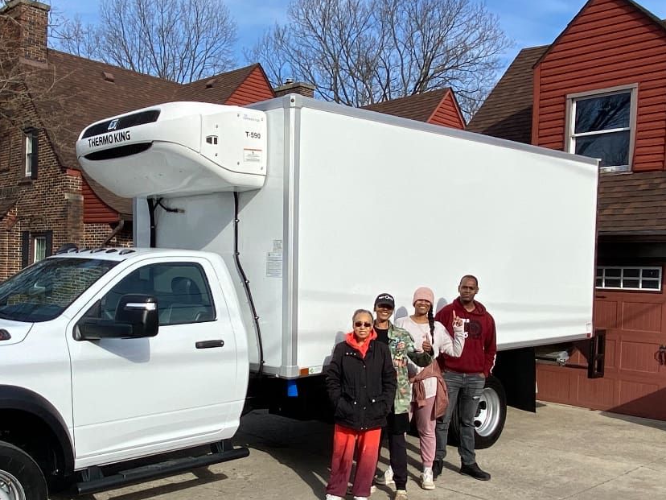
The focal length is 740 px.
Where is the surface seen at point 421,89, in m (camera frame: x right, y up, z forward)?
(4.28, 7.81, 37.10)

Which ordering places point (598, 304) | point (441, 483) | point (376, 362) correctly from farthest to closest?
point (598, 304)
point (441, 483)
point (376, 362)

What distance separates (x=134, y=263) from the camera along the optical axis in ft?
17.0

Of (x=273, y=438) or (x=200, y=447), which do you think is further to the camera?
(x=273, y=438)

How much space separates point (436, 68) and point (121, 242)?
23.6 meters

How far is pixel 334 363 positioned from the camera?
17.8ft

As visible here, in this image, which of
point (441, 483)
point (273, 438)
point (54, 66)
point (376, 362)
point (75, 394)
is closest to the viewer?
point (75, 394)

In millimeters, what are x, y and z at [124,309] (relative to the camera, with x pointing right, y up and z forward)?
(-1286, -366, 4481)

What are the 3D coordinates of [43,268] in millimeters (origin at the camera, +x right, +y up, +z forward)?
(-2227, -141, 5571)

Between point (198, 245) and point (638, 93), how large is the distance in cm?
783

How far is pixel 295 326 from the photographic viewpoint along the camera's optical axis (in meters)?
5.55

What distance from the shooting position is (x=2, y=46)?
1606cm

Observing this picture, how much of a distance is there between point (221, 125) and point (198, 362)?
1.77m

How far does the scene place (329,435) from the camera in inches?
321

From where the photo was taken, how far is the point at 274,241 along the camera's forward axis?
569 centimetres

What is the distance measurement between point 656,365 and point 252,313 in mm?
6426

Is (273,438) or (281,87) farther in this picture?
(281,87)

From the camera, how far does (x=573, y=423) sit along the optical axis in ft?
30.7

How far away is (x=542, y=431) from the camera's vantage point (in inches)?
346

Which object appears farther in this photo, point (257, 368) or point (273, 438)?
point (273, 438)

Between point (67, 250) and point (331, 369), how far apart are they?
2489 millimetres

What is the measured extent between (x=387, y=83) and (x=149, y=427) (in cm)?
3418

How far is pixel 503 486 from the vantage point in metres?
6.34
